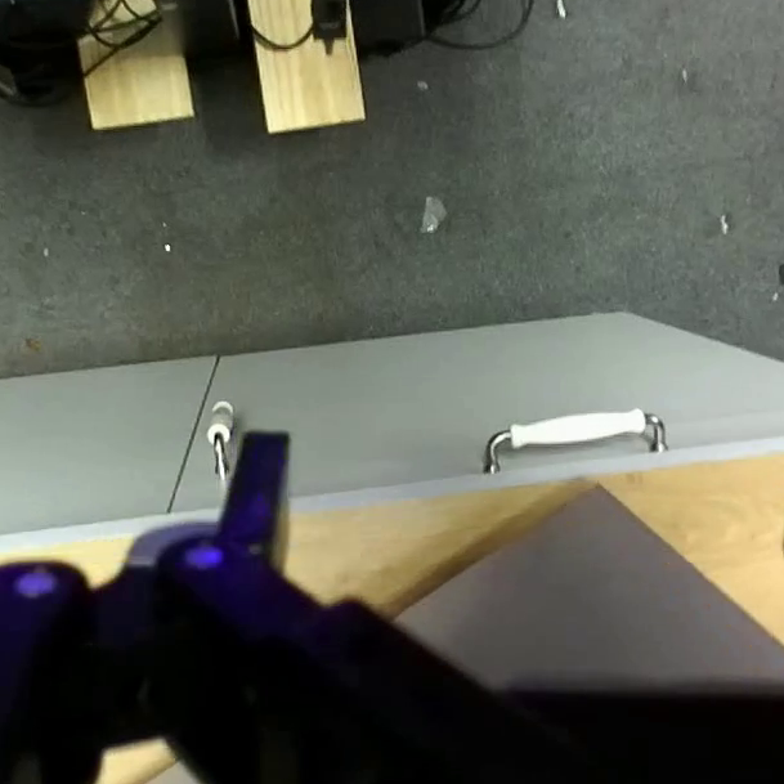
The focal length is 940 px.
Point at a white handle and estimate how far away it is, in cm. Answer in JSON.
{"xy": [579, 429], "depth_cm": 68.0}
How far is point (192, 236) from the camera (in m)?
1.582
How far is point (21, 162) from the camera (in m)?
1.550
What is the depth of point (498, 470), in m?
0.672
